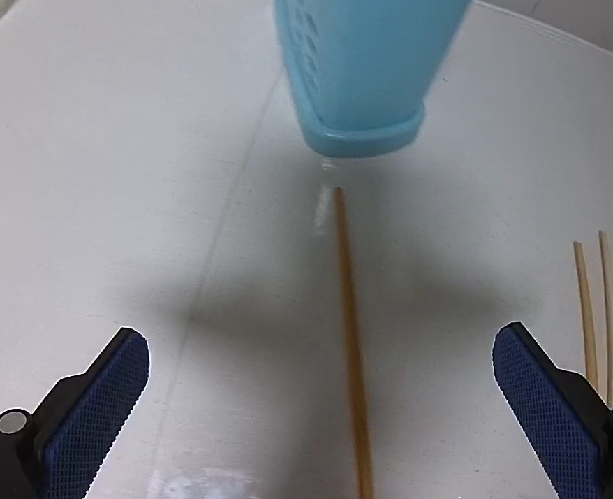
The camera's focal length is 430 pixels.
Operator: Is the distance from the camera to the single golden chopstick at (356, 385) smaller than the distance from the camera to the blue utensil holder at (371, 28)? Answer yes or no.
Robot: no
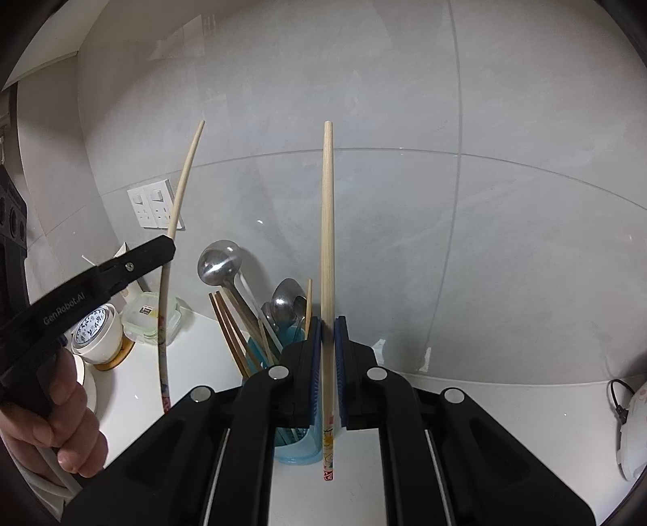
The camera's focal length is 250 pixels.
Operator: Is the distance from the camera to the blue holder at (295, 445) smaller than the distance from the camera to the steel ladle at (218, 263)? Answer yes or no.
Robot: yes
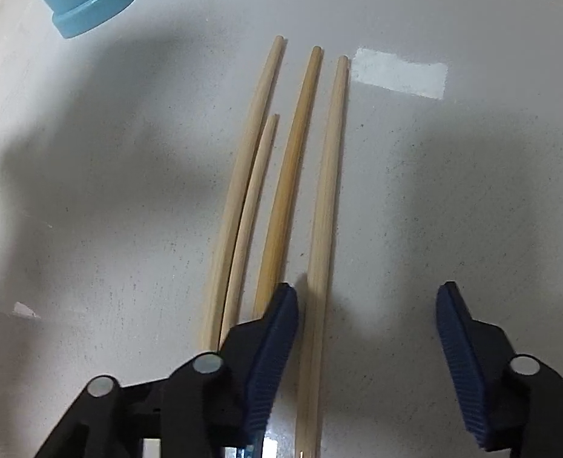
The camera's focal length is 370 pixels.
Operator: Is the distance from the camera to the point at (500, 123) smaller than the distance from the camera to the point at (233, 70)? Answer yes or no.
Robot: yes
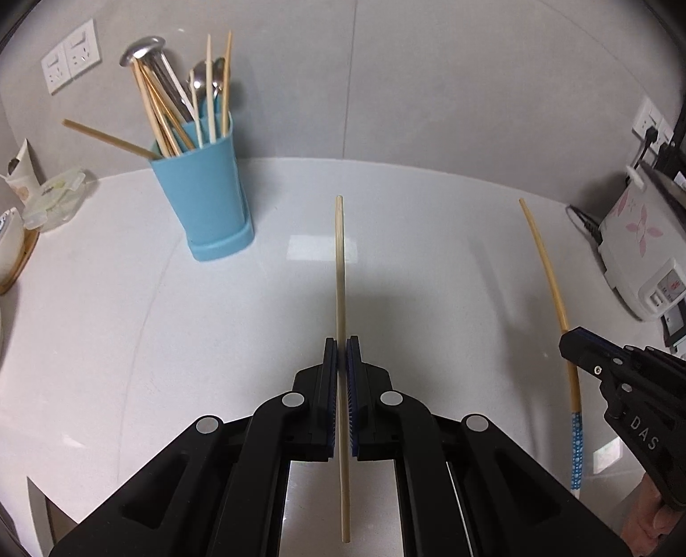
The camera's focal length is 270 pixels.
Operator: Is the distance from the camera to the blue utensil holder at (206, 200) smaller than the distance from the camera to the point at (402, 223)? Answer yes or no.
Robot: yes
